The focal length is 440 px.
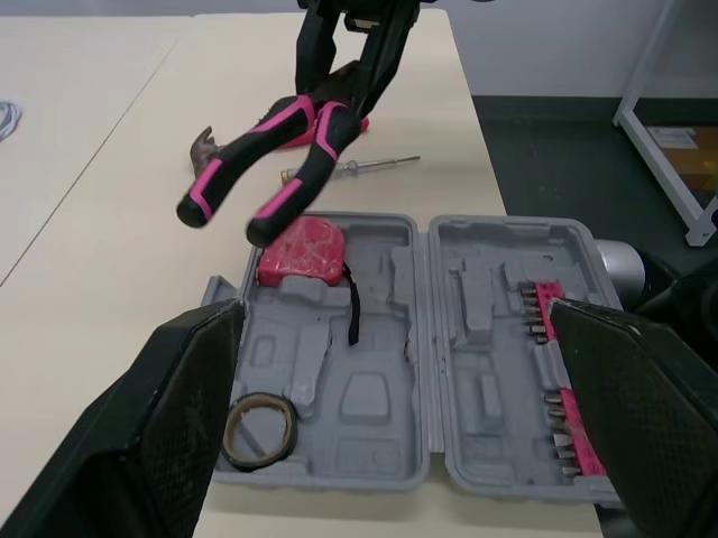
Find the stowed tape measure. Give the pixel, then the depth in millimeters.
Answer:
(301, 250), 306 millimeters

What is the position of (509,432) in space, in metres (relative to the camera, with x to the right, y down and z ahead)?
(0.081, 0.091, 0.241)

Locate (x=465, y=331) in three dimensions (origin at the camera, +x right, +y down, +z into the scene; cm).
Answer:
(6.4, 4.0, 27.6)

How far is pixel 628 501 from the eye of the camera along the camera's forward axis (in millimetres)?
73

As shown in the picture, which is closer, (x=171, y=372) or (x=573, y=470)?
(x=171, y=372)

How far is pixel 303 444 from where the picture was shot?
235mm

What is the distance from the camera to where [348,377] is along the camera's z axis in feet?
0.857

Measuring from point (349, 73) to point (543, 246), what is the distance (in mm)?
192

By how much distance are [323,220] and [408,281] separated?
0.080 meters

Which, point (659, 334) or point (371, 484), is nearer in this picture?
point (659, 334)

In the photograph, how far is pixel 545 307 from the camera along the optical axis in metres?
0.281

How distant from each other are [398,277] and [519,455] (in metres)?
0.128

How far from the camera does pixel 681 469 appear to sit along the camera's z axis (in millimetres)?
61

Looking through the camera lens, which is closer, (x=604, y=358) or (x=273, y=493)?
(x=604, y=358)

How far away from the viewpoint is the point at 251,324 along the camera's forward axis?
283mm

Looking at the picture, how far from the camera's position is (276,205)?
0.193 meters

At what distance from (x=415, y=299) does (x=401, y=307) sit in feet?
0.036

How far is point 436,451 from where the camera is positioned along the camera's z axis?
0.721ft
